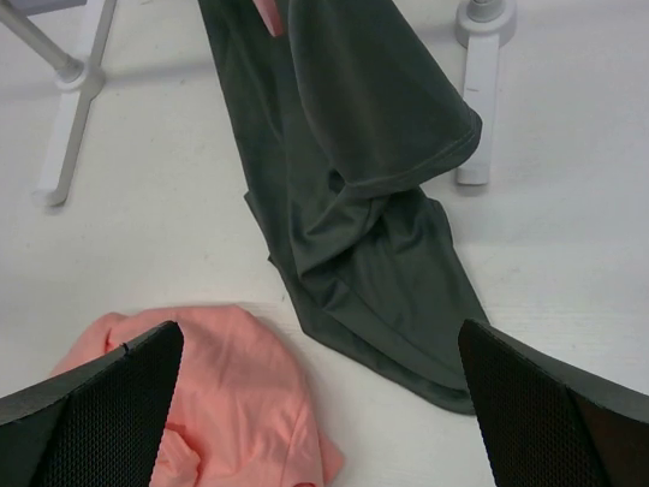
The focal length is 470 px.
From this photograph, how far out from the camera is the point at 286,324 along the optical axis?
453 mm

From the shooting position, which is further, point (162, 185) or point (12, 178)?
point (12, 178)

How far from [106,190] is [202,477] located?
0.371 metres

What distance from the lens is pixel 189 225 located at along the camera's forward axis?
0.524m

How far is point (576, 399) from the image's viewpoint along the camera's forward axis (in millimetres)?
83

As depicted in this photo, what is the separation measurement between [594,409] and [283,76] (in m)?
0.484

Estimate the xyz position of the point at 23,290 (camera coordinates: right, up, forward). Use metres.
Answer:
(-0.364, -0.057, 0.565)

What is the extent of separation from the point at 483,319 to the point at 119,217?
1.380 feet

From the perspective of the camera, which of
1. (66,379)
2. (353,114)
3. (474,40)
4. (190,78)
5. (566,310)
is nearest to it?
(66,379)

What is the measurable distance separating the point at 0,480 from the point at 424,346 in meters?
0.354

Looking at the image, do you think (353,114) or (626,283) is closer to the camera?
(353,114)

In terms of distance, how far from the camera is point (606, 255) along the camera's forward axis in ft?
1.284

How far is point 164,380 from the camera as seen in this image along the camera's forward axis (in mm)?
132

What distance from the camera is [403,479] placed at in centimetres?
38.0

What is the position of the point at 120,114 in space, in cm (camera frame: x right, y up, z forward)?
(-26.2, 16.5, 61.2)

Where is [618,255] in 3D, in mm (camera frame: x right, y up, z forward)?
(244, -10, 389)

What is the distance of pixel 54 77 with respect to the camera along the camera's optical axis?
24.50 inches

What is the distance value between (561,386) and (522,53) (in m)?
0.467

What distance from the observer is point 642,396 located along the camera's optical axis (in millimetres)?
87

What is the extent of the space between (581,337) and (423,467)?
6.54 inches

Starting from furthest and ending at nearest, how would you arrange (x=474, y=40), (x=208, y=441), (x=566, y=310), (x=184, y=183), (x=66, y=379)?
(x=184, y=183) > (x=474, y=40) > (x=566, y=310) > (x=208, y=441) > (x=66, y=379)

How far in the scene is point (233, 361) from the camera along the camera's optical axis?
0.390 meters

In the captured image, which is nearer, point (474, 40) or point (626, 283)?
point (626, 283)
